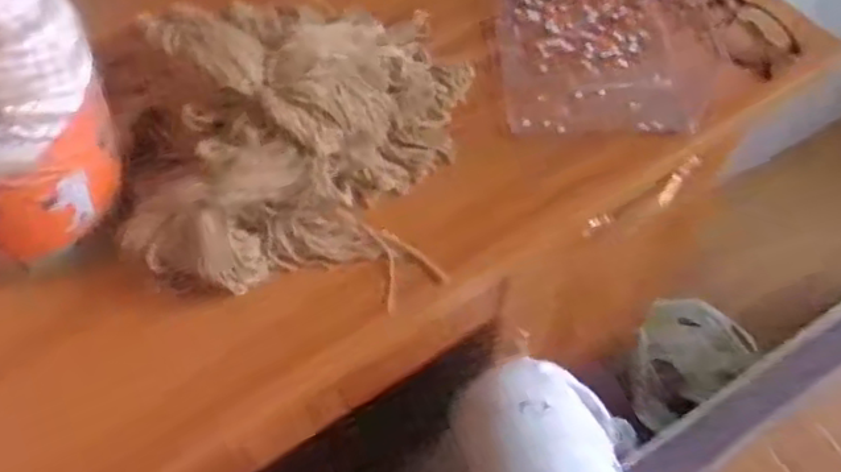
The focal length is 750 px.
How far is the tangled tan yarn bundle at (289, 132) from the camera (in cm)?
56.2
